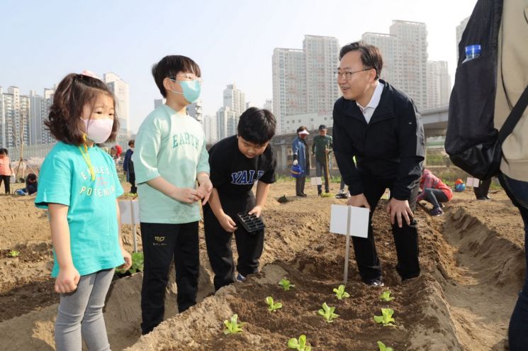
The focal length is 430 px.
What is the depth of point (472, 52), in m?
1.766
